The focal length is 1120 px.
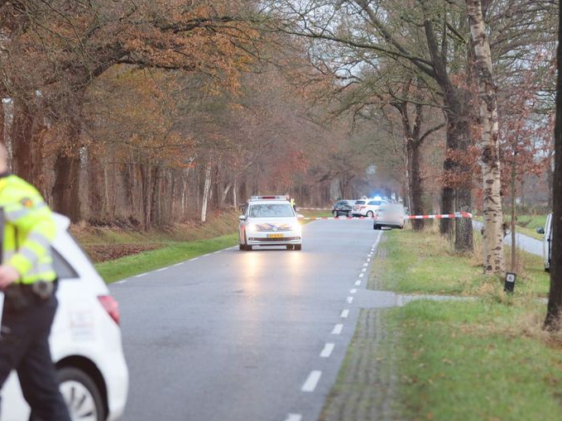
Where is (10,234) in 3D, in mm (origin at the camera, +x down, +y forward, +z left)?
(131, 6088, 1476)

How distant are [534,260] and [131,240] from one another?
15.5 m

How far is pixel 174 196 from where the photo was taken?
6334 centimetres

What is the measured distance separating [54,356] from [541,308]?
32.7 feet

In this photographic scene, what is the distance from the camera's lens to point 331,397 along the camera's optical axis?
31.8ft

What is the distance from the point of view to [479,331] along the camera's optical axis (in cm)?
1347

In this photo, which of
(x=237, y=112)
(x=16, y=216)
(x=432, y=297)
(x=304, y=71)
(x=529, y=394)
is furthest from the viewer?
(x=237, y=112)

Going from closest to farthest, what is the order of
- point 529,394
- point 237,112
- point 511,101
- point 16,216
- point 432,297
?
point 16,216
point 529,394
point 432,297
point 511,101
point 237,112

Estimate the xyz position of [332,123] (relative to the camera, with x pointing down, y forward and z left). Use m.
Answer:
(-3.06, 39.37, -1.80)

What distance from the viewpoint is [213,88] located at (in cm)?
3107

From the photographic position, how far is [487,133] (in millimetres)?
22158

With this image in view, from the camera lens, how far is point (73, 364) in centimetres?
677

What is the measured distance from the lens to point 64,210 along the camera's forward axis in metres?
38.8

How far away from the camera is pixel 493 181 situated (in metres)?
22.4

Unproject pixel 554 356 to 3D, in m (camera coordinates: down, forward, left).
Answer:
(1.48, 11.32, -2.77)

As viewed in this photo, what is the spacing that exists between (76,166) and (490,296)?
25.7 meters

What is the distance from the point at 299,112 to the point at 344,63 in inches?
1058

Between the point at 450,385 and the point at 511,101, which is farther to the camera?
the point at 511,101

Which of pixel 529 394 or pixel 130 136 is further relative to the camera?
pixel 130 136

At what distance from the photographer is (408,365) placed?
11447mm

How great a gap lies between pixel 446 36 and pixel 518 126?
28.6 ft

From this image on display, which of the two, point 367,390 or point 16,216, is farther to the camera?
point 367,390

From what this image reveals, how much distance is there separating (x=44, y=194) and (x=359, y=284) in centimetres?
1508
